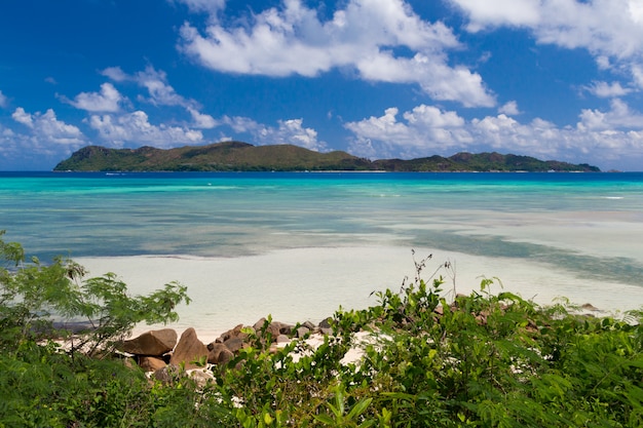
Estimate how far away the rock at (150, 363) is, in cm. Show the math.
Edges: (138, 363), (166, 363)
Physical size ≈ 38.7 cm
Apparent size = 166 - 138 = 28 px
Focal length ≈ 500 px
Depth = focal length × physical size / apparent size = 500 × 38.7 / 28 = 691.1 cm
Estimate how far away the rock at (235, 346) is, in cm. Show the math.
Edges: (227, 348), (242, 339)
Physical size ≈ 24.9 cm
Apparent size = √((242 - 227)² + (348 - 339)²) = 17 px
Depth = focal length × physical size / apparent size = 500 × 24.9 / 17 = 732.4 cm
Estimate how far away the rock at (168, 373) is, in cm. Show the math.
Edges: (153, 379), (182, 368)
Physical size ≈ 34.6 cm
Apparent size = √((182 - 153)² + (379 - 368)²) = 31 px
Depth = focal length × physical size / apparent size = 500 × 34.6 / 31 = 558.1 cm
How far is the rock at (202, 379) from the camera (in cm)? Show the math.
Edges: (189, 377), (213, 377)
Physical size ≈ 26.7 cm
Apparent size = 213 - 189 = 24 px
Depth = focal length × physical size / apparent size = 500 × 26.7 / 24 = 556.2 cm
